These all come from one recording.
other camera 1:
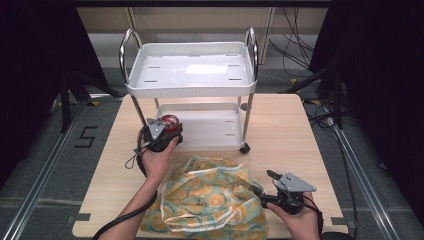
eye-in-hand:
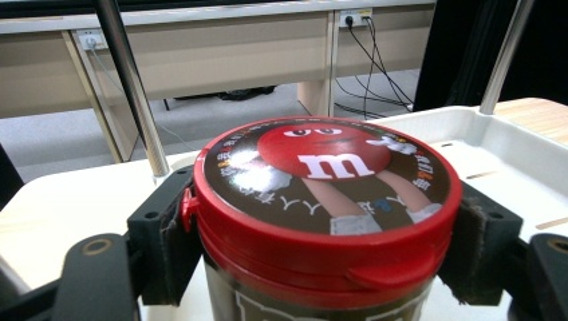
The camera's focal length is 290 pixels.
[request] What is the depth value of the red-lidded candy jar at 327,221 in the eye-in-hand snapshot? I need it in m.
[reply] 0.058 m
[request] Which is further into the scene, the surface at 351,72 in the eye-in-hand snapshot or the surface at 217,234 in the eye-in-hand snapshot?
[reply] the surface at 351,72 in the eye-in-hand snapshot
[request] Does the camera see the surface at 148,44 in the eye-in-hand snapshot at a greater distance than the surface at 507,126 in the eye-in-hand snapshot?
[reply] yes
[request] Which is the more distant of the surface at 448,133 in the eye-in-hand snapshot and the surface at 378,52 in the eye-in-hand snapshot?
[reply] the surface at 378,52 in the eye-in-hand snapshot
